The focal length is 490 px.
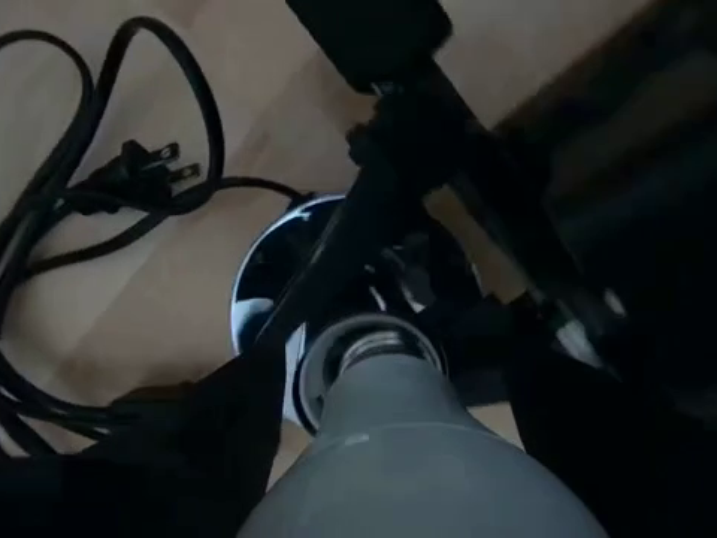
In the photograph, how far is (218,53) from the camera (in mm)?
194

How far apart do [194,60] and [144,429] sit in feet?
0.56

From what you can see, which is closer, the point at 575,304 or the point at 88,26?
the point at 575,304

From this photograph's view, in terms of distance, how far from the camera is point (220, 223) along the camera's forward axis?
0.671ft

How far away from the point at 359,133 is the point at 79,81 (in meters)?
0.14

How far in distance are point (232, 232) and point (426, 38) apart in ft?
0.41

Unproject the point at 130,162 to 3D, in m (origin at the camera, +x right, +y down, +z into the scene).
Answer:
(-0.093, -0.044, 0.195)

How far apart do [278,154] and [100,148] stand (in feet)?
0.24

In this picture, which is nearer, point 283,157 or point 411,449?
point 411,449

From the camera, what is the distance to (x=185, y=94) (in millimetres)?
196

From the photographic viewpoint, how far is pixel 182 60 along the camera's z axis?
0.19 meters

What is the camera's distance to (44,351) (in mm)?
211

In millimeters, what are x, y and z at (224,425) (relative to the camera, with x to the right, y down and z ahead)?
(-19, 22, 68)

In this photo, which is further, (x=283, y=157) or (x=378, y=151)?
(x=283, y=157)

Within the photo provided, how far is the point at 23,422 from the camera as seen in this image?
0.21 m

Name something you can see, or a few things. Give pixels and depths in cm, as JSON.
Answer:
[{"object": "bulb", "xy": [413, 447], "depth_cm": 6.3}]

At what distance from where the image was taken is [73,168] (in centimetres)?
19.5

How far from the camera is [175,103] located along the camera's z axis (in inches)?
7.75
